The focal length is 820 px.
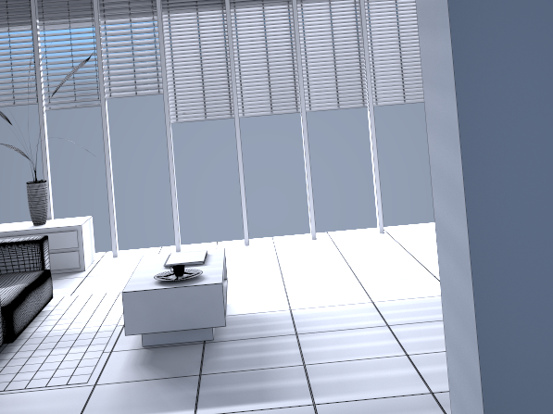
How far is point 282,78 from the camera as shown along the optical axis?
28.4ft

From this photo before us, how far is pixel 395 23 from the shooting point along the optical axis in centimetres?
864

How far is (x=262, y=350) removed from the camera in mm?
5275

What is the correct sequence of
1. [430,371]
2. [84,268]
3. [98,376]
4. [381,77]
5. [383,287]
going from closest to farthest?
1. [430,371]
2. [98,376]
3. [383,287]
4. [84,268]
5. [381,77]

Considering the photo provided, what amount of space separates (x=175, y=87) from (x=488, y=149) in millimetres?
6470

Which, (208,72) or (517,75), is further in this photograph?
(208,72)

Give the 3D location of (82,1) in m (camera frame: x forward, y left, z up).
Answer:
(8.63, 2.11, 2.22)

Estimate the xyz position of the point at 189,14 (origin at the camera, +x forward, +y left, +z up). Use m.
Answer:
(8.51, 0.93, 2.04)

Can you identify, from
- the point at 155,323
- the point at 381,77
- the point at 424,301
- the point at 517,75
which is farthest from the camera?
the point at 381,77

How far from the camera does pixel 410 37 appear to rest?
8.67 metres

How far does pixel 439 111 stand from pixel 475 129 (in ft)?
0.79

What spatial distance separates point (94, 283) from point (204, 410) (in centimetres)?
341

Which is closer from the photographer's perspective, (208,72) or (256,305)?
(256,305)

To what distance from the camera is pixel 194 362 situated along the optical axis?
5156 mm

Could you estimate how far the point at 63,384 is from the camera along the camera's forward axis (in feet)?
16.2

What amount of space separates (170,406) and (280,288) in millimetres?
2411

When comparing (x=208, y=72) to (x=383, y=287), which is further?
(x=208, y=72)

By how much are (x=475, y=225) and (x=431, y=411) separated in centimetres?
190

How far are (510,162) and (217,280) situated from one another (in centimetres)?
329

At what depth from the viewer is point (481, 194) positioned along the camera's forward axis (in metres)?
2.48

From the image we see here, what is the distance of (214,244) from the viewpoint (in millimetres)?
8990

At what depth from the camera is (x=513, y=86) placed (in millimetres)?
2440

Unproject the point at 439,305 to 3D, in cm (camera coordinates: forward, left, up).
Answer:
(595, -115, -68)
